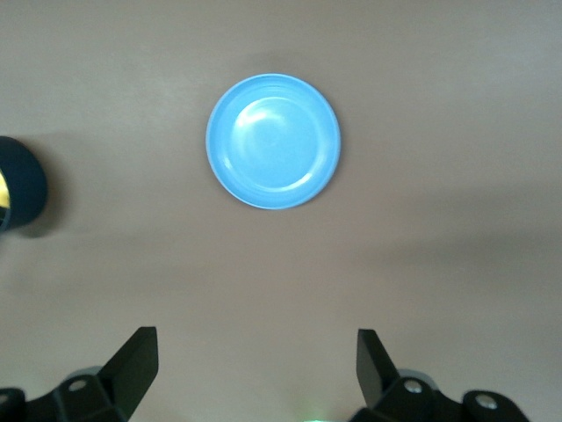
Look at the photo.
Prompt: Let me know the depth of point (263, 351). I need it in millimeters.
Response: Approximately 631 millimeters.

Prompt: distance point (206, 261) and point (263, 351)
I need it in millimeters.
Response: Just about 201 millimeters.

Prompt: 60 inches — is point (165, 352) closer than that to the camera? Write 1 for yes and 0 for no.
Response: 1

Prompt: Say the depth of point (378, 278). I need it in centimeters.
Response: 57.6 centimeters.

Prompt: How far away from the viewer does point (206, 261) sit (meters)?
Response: 0.597 meters, roughly.

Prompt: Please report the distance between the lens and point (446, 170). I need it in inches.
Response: It's about 20.6 inches away.

